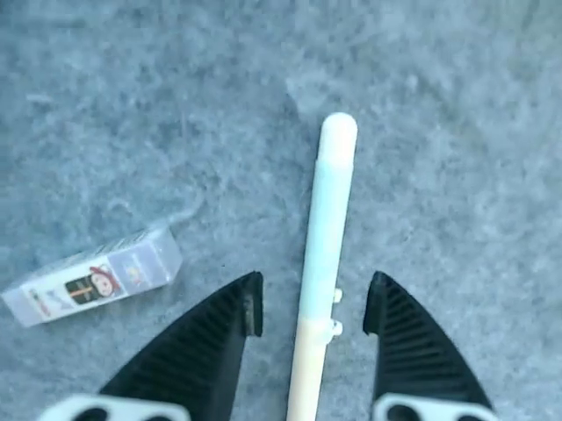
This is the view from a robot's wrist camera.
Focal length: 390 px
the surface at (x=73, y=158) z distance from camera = 13.3 centimetres.
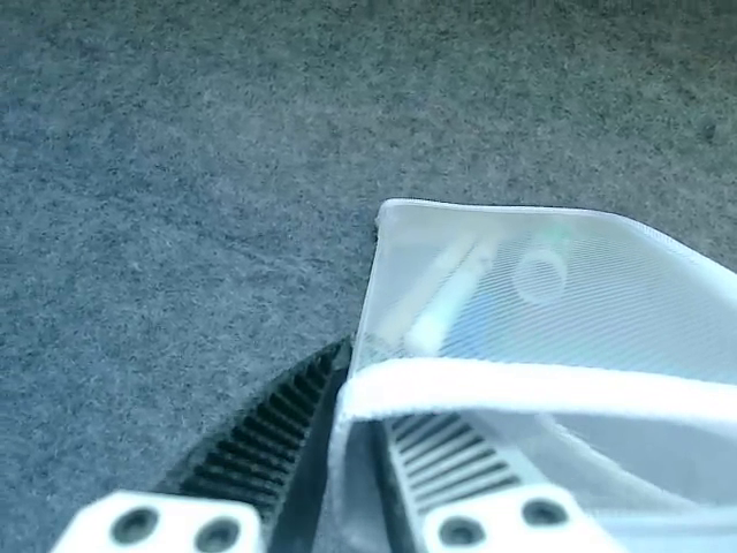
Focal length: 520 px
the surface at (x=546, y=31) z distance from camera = 32.8 centimetres.
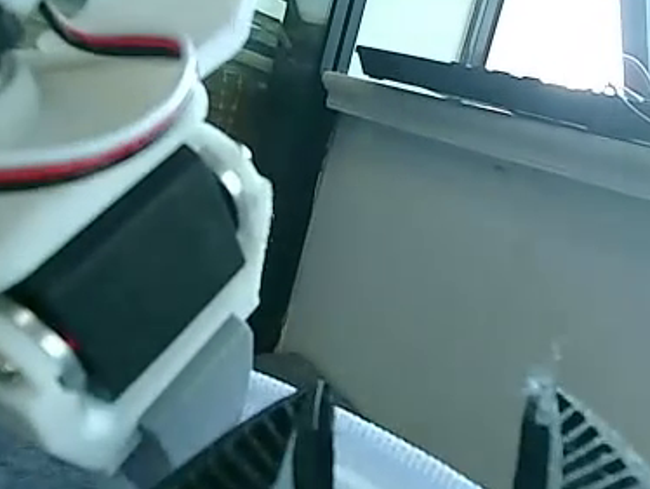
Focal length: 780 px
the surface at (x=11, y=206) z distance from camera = 9.4 centimetres.
